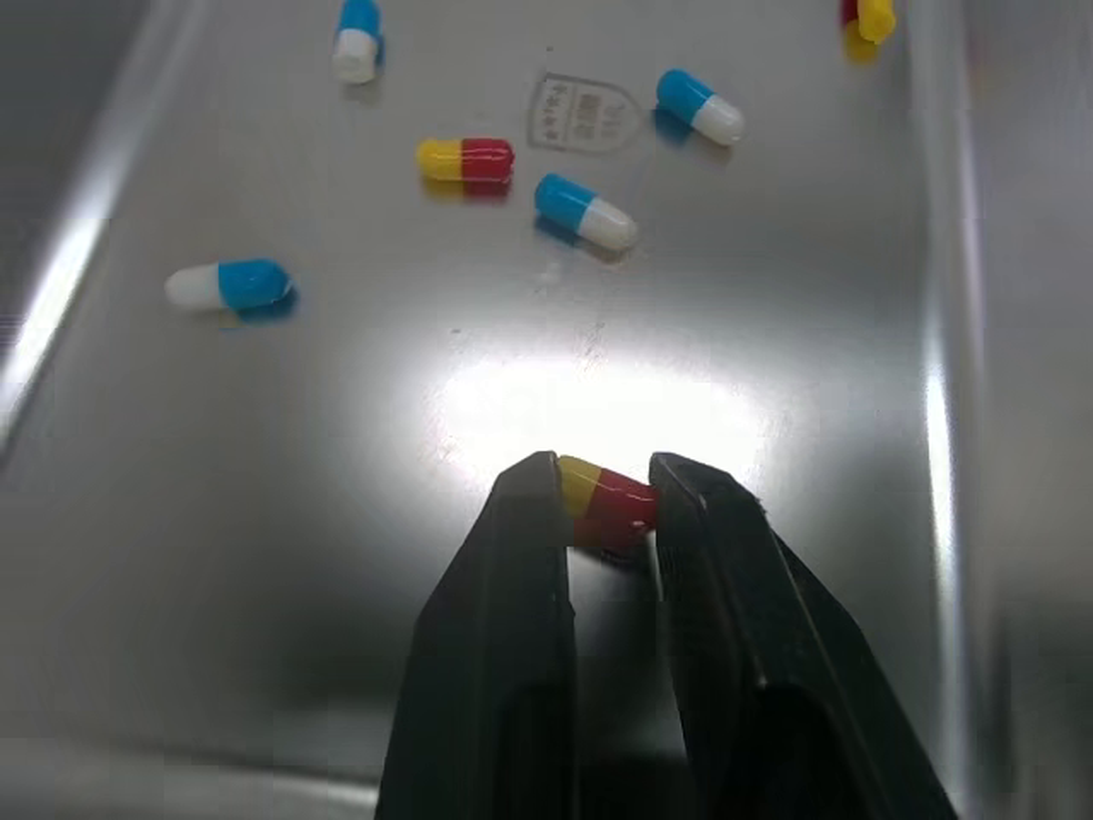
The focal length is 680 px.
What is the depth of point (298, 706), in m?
0.095
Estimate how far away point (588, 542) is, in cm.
10.3
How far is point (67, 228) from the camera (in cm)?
11.9
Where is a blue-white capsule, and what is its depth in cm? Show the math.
Location: (257, 282)
Edges: (166, 292), (290, 282)
Apparent size = √((290 - 166)² + (292 - 282)²) = 124 px
Real size ≈ 2.0 cm
Distance = focal length · real size / apparent size = 680 · 2.0 / 124 = 11.0 cm
